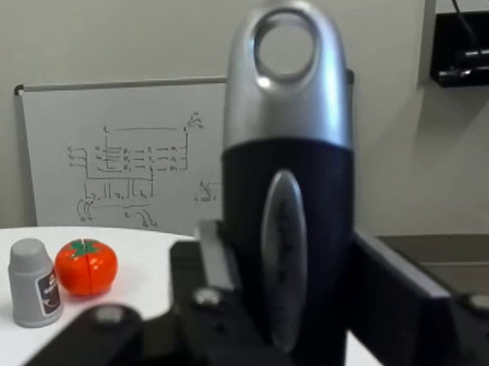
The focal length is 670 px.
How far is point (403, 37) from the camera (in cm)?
188.0
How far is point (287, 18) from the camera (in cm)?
15.5
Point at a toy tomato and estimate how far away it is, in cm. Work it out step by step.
Position in the image: (83, 262)
Endpoints: (86, 239), (86, 295)
Size in the image = 295 - 239 = 56 px
Physical size ~ 5.2 cm
Distance from the camera = focal length * physical size / size in the image = 670 * 5.2 / 56 = 62.2 cm
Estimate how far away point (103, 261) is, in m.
0.62
